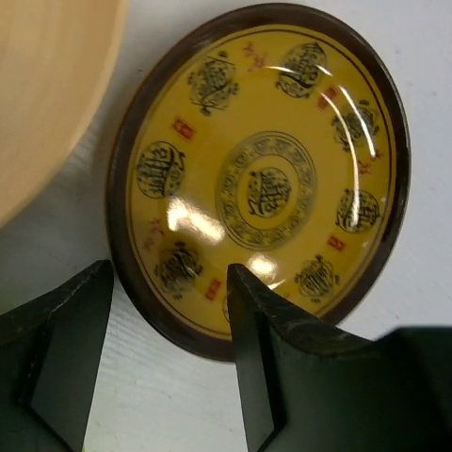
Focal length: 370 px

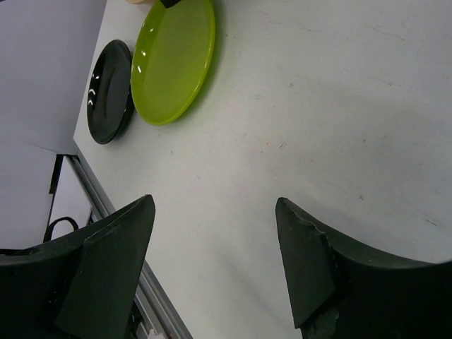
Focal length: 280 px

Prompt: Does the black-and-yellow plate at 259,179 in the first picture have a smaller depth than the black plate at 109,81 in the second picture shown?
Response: Yep

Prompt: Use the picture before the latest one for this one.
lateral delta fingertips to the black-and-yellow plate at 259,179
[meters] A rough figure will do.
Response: 0.04 meters to the right

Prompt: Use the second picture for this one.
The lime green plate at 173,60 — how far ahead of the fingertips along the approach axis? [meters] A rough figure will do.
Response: 0.21 meters

